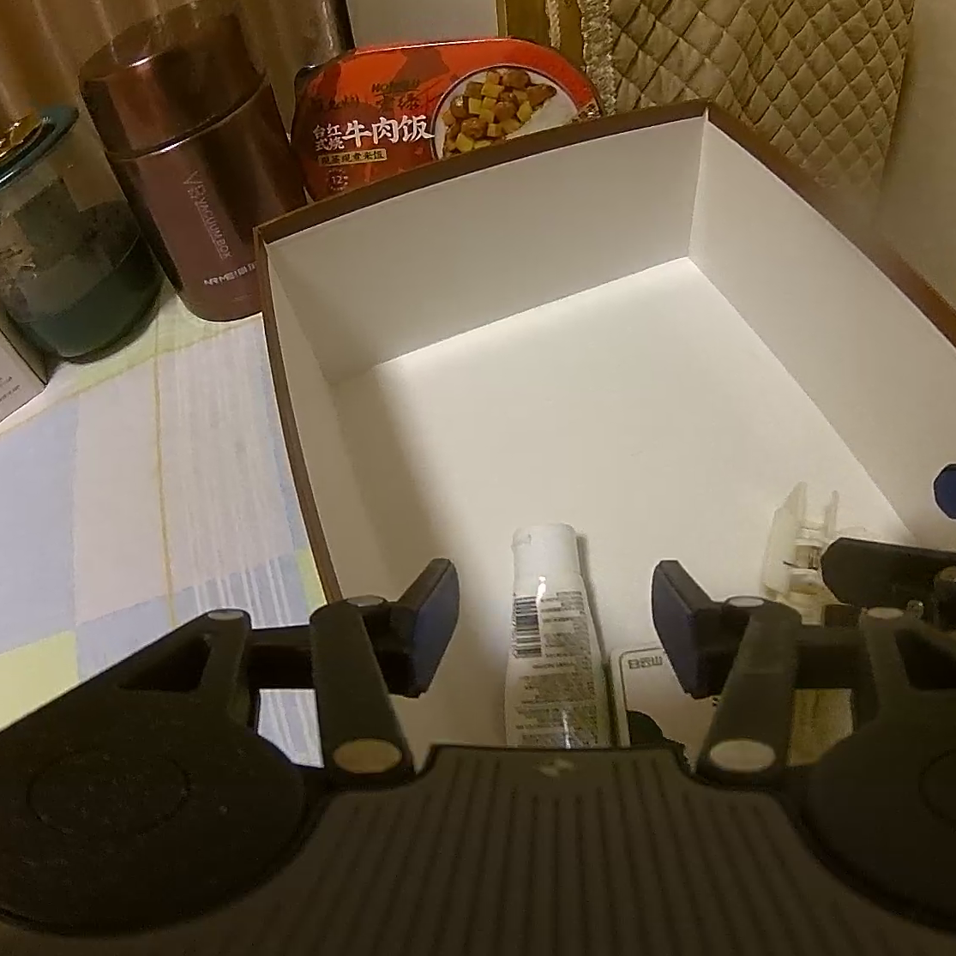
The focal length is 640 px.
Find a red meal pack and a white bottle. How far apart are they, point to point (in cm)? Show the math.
Red meal pack: at (446, 113), depth: about 37.0 cm
White bottle: at (552, 645), depth: about 24.7 cm
Difference across the image: about 29.2 cm
Depth difference = 37.0 - 24.7 = 12.3 cm
Total distance = sqrt(difference across the image^2 + depth difference^2) = sqrt(29.2^2 + 12.3^2) = 31.7 cm
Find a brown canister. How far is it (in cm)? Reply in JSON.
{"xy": [188, 157], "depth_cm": 29.9}
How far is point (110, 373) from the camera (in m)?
0.36
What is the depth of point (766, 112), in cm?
54.2
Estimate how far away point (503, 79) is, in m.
0.36
